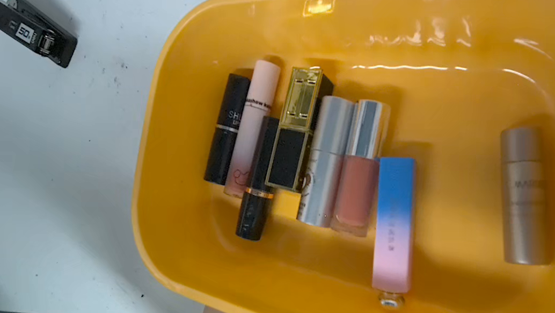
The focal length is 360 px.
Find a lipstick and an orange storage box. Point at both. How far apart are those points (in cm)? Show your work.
Lipstick: at (220, 156), depth ≈ 25.8 cm
Orange storage box: at (488, 49), depth ≈ 19.4 cm
Offset across the image ≈ 16.7 cm
Depth offset = 25.8 − 19.4 = 6.4 cm
Distance = √(offset across the image² + depth offset²) = √(16.7² + 6.4²) = 17.9 cm
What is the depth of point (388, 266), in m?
0.200
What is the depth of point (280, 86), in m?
0.259
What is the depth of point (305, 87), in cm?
22.9
